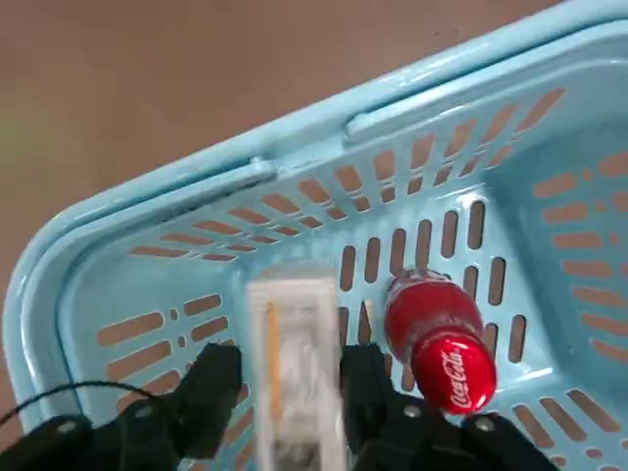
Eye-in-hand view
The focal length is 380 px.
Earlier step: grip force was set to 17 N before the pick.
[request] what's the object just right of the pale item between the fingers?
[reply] a red Coca-Cola bottle
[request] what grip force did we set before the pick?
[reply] The grip force was set to 17 N.
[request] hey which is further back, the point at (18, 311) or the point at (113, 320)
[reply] point at (113, 320)
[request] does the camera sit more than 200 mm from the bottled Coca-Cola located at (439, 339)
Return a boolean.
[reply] false
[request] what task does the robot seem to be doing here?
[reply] moving items into or out of a basket
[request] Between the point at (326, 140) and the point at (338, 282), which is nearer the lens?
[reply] point at (326, 140)
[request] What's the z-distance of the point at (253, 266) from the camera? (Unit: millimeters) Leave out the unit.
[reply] 334
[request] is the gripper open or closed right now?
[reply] It looks closed around a pale, see-through item.
